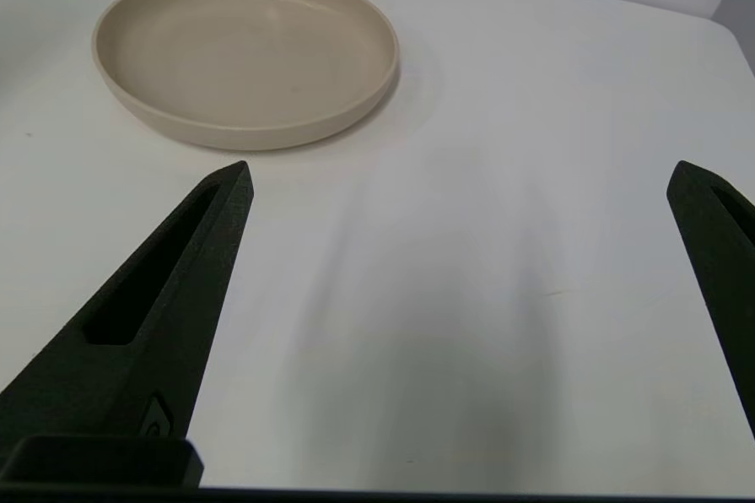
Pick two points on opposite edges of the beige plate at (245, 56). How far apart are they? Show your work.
Real size ≈ 20.5 cm
Opposite edges: (94, 59), (399, 59)
Size in pixels = 399 - 94 = 305 px
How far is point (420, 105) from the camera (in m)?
0.416
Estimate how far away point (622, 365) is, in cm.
27.9
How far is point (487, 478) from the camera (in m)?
0.231
